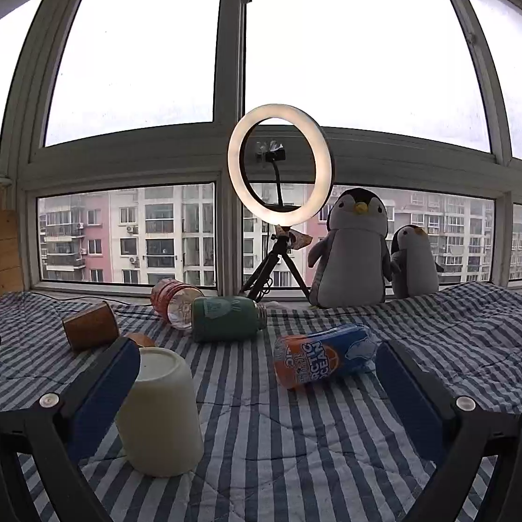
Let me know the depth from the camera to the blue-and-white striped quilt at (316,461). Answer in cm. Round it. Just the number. 20
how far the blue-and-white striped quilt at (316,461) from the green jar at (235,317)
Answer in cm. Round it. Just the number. 29
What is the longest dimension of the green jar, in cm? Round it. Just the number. 13
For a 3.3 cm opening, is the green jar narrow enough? No
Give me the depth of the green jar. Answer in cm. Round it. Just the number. 47
